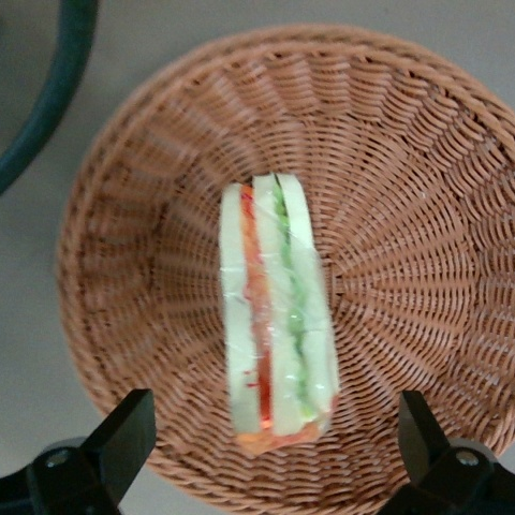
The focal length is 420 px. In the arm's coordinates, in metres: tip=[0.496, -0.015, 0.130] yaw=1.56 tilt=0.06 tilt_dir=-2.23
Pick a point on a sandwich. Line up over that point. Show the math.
Sandwich: at (277, 315)
Spot straight below the gripper: (282, 385)
Error right in the image ≈ -0.004 m
Error up in the image ≈ 0.024 m
Image right, in the arm's axes = (cos(yaw), sin(yaw)) = (cos(1.56), sin(1.56)) = (0.011, 1.000)
Image up, in the arm's axes = (-sin(yaw), cos(yaw)) = (-1.000, 0.011)
Move = error right × image right + error up × image up = -0.004 × (0.011, 1.000) + 0.024 × (-1.000, 0.011) = (-0.024, -0.004) m
Target = tip + move = (0.496, -0.015) + (-0.024, -0.004) = (0.472, -0.019) m
Distance to move = √((-0.024)² + (-0.004)²) = 0.024 m
Lined up already (within 0.02 m)? 0.024 ≥ 0.02, so no
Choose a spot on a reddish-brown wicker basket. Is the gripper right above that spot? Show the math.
Reddish-brown wicker basket: at (447, 247)
Spot straight below the gripper: (282, 385)
Error right in the image ≈ 0.095 m
Error up in the image ≈ 0.048 m
Image right, in the arm's axes = (cos(yaw), sin(yaw)) = (cos(1.56), sin(1.56)) = (0.011, 1.000)
Image up, in the arm's axes = (-sin(yaw), cos(yaw)) = (-1.000, 0.011)
Move = error right × image right + error up × image up = 0.095 × (0.011, 1.000) + 0.048 × (-1.000, 0.011) = (-0.047, 0.096) m
Target = tip + move = (0.496, -0.015) + (-0.047, 0.096) = (0.449, 0.081) m
Distance to move = √((-0.047)² + 0.096²) = 0.107 m
Lined up (within 0.02 m)? 0.107 ≥ 0.02, so no
